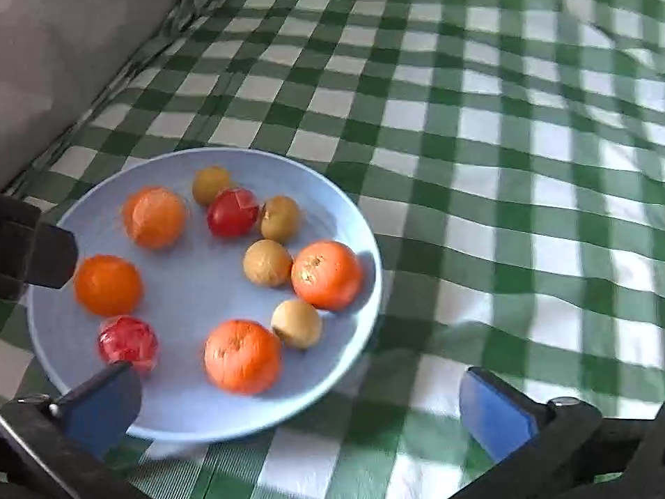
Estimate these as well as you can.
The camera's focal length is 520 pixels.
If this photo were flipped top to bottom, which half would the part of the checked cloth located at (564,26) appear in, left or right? Right
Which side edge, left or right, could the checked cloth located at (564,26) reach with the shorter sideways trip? Right
